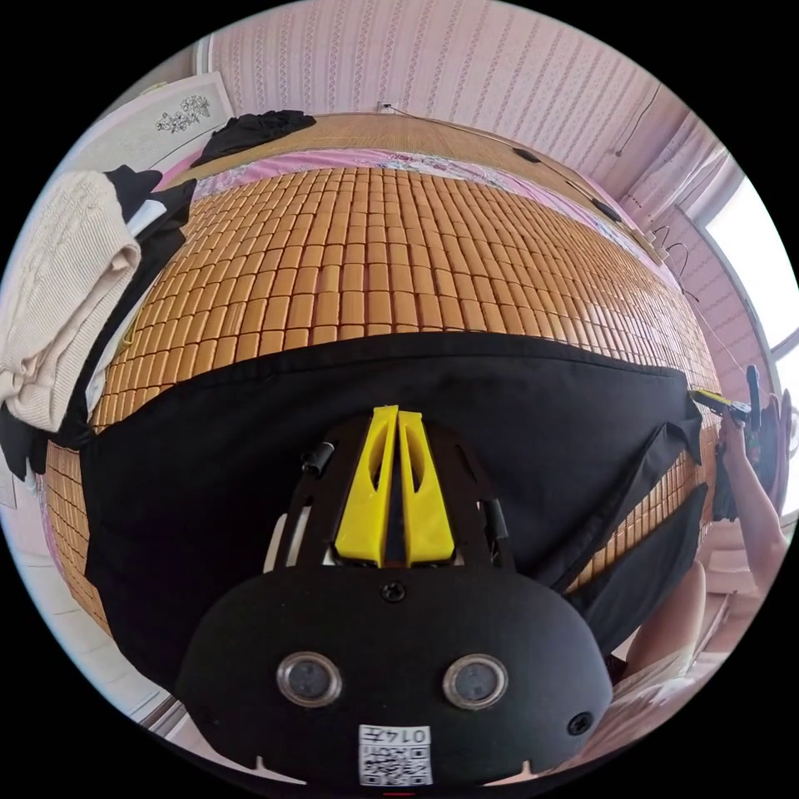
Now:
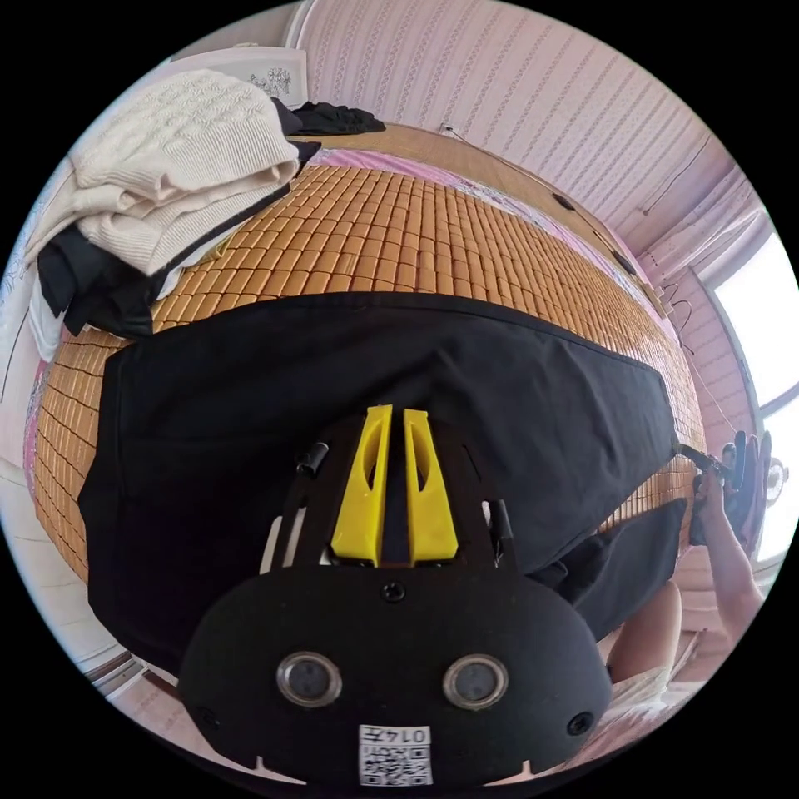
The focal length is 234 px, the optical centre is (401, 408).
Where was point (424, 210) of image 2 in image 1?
[336, 206]
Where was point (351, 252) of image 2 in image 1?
[240, 299]
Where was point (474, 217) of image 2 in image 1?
[406, 195]
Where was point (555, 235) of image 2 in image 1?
[519, 192]
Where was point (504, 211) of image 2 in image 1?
[449, 178]
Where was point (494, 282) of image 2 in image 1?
[429, 278]
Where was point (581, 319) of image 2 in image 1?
[563, 294]
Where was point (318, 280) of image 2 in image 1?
[206, 350]
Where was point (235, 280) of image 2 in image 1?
[142, 370]
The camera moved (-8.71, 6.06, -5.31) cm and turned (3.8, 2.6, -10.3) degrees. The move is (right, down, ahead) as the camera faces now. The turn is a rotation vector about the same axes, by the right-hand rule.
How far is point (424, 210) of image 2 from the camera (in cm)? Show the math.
Match in image 1: (336, 206)
Lens distortion: too large to triangulate
Depth ≈ 30.6 cm
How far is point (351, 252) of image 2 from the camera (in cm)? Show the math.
Match in image 1: (240, 299)
Lens distortion: too large to triangulate
Depth ≈ 23.6 cm
